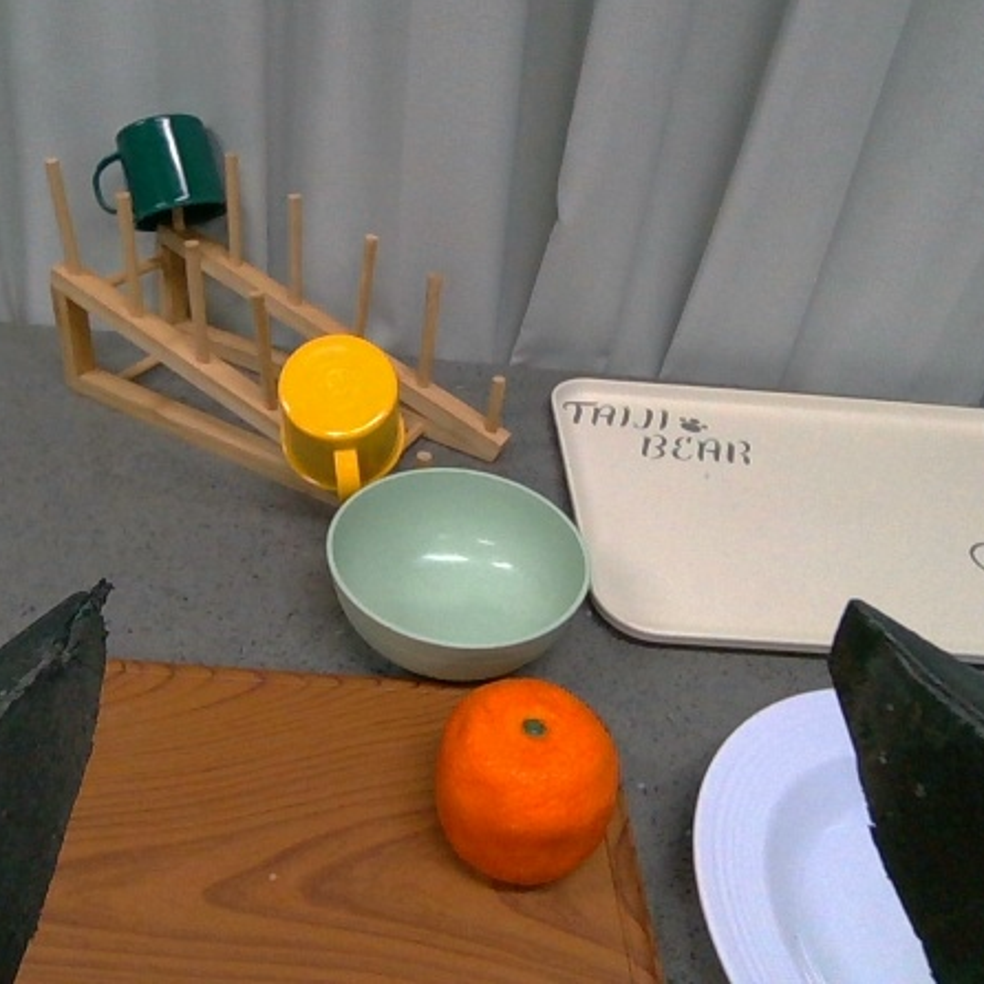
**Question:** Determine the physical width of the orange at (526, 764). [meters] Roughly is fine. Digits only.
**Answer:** 0.07

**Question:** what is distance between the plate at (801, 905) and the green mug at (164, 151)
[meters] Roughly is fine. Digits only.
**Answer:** 0.60

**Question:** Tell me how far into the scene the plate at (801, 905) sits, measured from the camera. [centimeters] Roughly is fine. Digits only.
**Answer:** 36

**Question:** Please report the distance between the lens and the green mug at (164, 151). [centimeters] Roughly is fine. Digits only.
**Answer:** 65

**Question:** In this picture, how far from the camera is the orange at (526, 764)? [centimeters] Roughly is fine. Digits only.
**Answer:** 33

